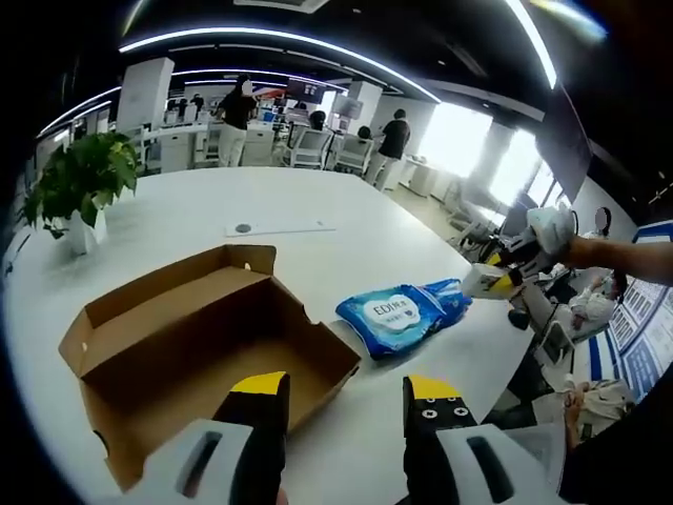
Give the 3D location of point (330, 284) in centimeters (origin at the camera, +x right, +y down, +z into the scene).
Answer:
(-3.1, 2.2, 42.9)

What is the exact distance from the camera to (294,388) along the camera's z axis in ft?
0.820

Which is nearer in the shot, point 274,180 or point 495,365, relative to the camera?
point 495,365

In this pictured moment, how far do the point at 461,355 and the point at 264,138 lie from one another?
300.1 cm

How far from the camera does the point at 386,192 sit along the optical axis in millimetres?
3569

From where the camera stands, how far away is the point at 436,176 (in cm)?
386.1

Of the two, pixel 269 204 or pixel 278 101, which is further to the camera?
pixel 278 101

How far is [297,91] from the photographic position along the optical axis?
7.144 feet

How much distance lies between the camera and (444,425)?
61 mm

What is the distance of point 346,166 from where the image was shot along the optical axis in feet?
9.506

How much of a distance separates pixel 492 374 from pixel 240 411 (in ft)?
1.532

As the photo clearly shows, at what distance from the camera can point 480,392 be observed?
30.8cm

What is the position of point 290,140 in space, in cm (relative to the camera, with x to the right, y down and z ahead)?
(-75.6, -179.6, 253.5)

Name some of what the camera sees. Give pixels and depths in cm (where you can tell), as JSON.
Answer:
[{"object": "potted green plant", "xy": [81, 181]}, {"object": "brown cardboard shoe box", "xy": [201, 347], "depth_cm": 22.5}, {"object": "thin flat strip", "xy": [279, 228], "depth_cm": 53.0}, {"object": "big white oval table", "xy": [314, 209], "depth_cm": 66.8}]

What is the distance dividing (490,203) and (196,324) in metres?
4.324

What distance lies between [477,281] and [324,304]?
269 mm

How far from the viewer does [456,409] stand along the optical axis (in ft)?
0.228

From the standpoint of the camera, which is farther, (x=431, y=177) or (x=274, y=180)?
(x=431, y=177)
